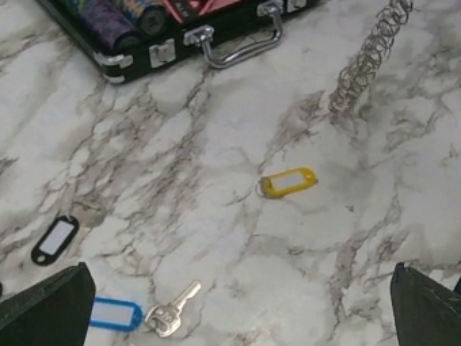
Which side of the blue-tagged key @ (117,314), right or left in the image, would need padding to protect it from a sideways knock against the yellow tag @ (289,181)? right
If the blue-tagged key @ (117,314) swapped spots with whatever lies at the centre of the frame, would the centre item head right or left? left
